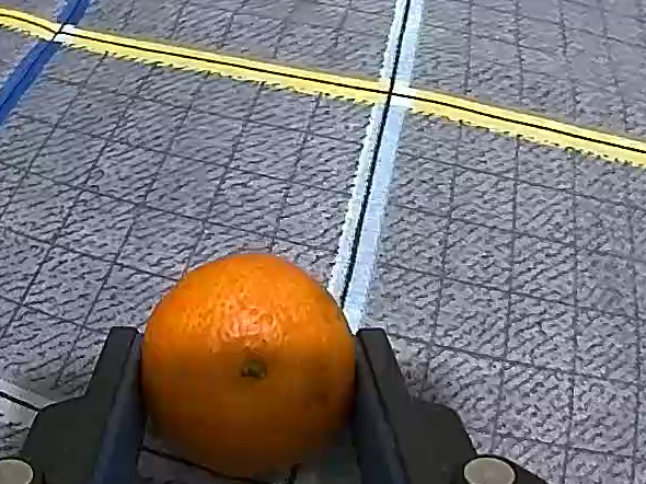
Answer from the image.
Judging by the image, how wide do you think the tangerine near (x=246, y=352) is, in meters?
0.036 m
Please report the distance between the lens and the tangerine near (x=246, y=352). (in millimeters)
102 mm
